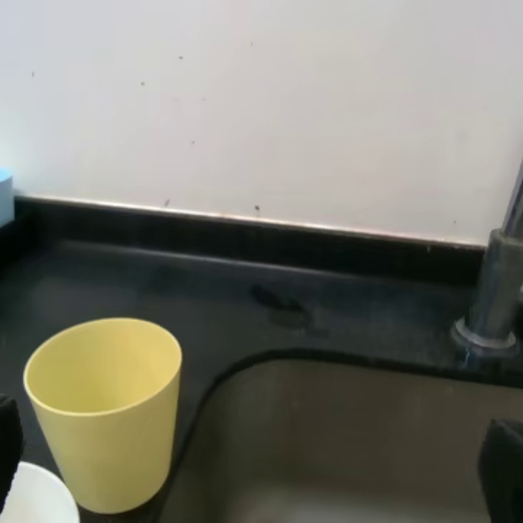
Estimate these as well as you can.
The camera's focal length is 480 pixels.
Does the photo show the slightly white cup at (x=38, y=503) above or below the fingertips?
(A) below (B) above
A
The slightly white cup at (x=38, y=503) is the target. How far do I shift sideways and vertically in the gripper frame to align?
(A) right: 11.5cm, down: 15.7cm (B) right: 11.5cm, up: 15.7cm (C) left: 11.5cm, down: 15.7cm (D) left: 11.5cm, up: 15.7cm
C
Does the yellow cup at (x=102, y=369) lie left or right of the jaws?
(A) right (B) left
B
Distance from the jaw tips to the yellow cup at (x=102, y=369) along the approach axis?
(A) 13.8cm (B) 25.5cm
A
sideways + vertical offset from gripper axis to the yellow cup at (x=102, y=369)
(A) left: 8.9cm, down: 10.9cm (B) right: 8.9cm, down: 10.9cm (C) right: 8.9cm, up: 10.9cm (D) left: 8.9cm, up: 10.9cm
A
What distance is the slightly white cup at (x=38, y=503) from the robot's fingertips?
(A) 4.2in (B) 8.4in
B
